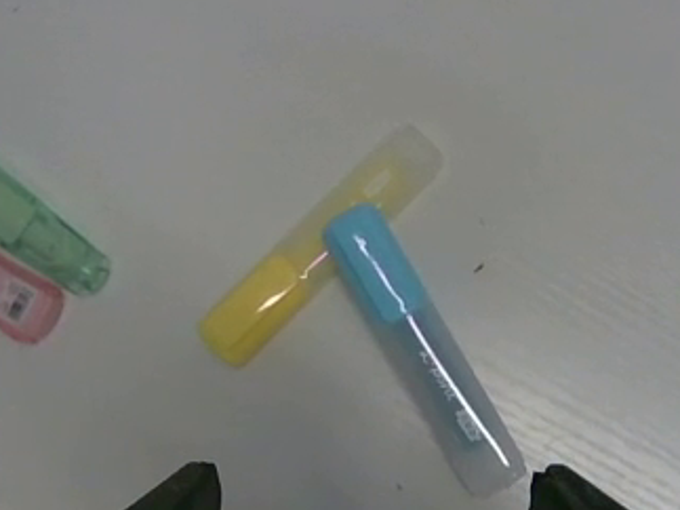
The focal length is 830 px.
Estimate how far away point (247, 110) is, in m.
0.341
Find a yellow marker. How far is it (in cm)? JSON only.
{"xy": [403, 165], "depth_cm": 33.0}
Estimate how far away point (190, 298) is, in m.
0.334
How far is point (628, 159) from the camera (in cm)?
32.3
